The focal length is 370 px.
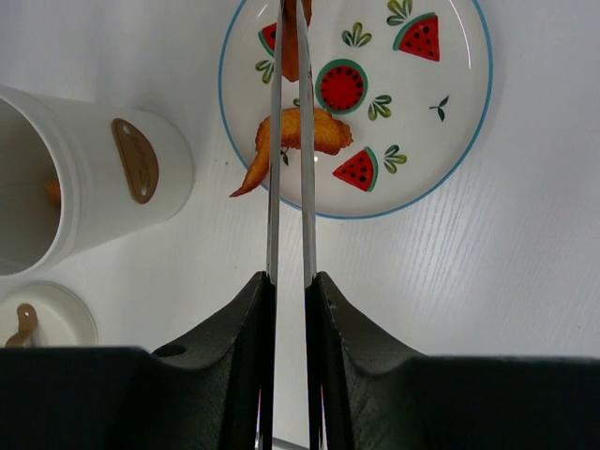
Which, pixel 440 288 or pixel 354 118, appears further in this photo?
pixel 440 288

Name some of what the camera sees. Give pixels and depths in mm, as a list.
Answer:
- plate (457, 158): 281 mm
- orange-red strip (291, 58): 190 mm
- lid (42, 328): 367 mm

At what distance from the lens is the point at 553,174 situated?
285mm

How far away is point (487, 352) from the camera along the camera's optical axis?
0.327 metres

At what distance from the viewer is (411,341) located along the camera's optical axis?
33.5cm

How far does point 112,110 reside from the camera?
255mm

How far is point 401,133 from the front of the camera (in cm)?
29.0

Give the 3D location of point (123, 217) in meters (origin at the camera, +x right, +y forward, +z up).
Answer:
(-0.119, 0.246, 0.007)

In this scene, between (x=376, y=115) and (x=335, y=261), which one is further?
(x=335, y=261)

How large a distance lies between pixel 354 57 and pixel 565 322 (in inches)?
11.16

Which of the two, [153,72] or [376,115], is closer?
[376,115]

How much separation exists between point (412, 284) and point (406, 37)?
0.656ft

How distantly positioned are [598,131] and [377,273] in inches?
7.87

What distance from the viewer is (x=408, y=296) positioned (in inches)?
12.85

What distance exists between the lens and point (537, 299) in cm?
30.9

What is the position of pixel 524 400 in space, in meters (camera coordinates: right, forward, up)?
(0.020, 0.032, -0.015)

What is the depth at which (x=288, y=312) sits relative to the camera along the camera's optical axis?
0.348m

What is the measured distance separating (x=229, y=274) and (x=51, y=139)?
7.69 inches
